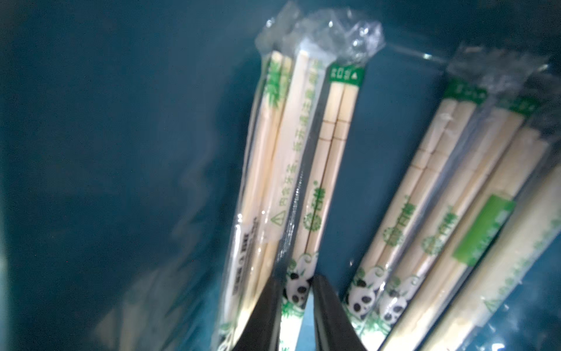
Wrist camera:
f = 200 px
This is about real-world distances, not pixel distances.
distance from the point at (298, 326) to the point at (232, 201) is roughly 6.6 cm
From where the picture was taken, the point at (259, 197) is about 8.8 cm away.
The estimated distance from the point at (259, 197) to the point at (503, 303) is 11.6 cm.
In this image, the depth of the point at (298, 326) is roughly 9.8 cm.
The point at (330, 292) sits 8.1 cm from the camera.
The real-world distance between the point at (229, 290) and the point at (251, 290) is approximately 1.1 cm.
